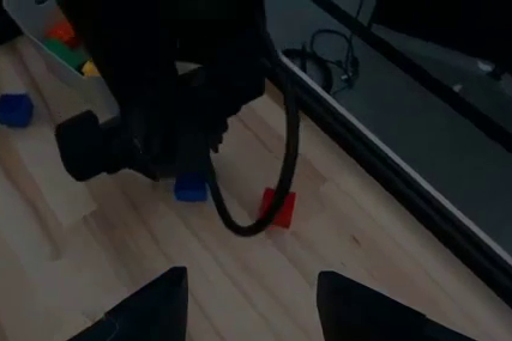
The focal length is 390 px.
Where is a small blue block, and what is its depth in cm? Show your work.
Location: (13, 113)
Edges: (13, 95), (13, 127)
Apparent span = 127 − 95 = 32 px
True span ≈ 3.8 cm
Distance from the camera = focal length × true span / apparent span = 390 × 3.8 / 32 = 46.3 cm
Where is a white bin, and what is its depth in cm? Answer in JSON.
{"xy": [37, 17], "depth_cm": 47.8}
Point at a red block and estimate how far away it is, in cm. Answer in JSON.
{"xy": [282, 221], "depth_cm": 38.7}
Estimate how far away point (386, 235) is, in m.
0.384
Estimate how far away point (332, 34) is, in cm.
167.0
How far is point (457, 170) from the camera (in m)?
1.359
